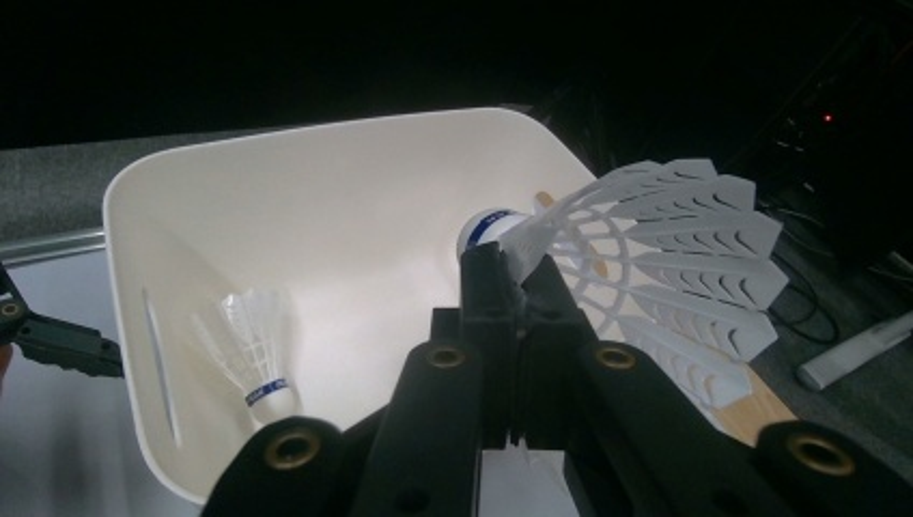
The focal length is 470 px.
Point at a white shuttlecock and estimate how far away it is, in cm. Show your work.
Location: (240, 332)
Endpoints: (234, 294), (252, 413)
Size in pixels = sqrt((252 - 234)^2 + (413 - 294)^2) = 120 px
True size ≈ 7.3 cm
Distance = focal length * true size / size in pixels = 470 * 7.3 / 120 = 28.6 cm
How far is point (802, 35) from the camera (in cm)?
103.0
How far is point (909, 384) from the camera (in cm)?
131.6
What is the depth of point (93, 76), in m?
1.015
